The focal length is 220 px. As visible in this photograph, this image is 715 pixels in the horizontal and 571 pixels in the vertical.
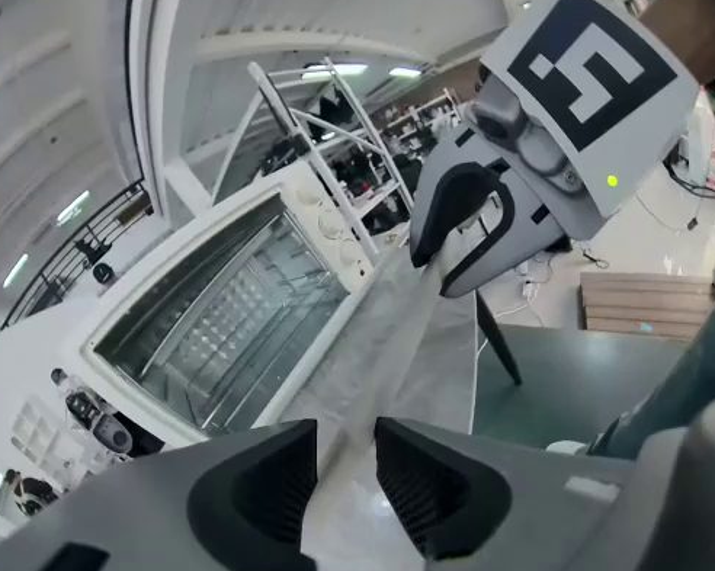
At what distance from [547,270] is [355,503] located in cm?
204.6

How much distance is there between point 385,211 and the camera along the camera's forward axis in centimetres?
237.9

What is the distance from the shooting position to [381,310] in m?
0.367

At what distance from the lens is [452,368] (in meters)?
0.211

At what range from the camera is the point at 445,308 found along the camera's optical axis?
289 millimetres

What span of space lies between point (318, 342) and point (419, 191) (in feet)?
0.858

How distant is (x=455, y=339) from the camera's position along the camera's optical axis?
0.240 metres

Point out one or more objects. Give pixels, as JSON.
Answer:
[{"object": "pale edge strip", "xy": [394, 361]}]

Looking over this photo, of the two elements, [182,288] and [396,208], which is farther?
[396,208]

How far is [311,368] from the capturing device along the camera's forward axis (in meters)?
0.313

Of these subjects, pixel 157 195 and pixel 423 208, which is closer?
pixel 423 208

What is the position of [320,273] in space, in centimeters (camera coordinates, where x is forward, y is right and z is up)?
(40.5, -6.9, 2.2)

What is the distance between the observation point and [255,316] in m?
0.480

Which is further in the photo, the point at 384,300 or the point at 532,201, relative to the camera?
the point at 384,300

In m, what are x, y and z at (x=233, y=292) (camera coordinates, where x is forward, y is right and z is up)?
(0.454, -0.279, -0.012)

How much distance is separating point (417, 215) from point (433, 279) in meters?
0.053

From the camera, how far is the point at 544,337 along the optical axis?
0.852 meters

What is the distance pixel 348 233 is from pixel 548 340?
41.97 inches
